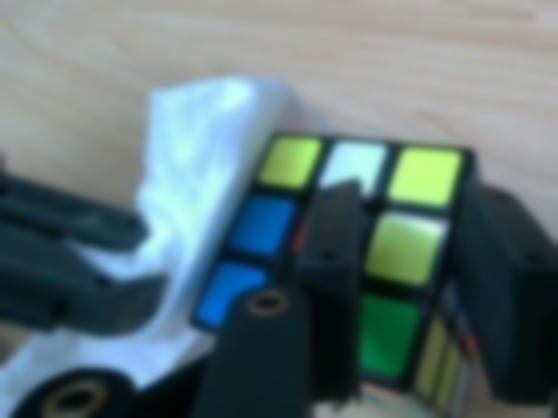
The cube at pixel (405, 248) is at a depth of 9 cm.
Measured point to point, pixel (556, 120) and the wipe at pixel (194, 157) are 13 cm apart.
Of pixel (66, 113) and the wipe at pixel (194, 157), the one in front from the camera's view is the wipe at pixel (194, 157).
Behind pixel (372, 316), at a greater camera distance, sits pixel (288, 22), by 17 cm.
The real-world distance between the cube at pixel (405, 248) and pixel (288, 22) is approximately 20 cm.
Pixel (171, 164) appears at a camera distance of 12 cm.
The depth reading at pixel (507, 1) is 20 cm.
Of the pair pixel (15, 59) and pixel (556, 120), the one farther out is pixel (15, 59).
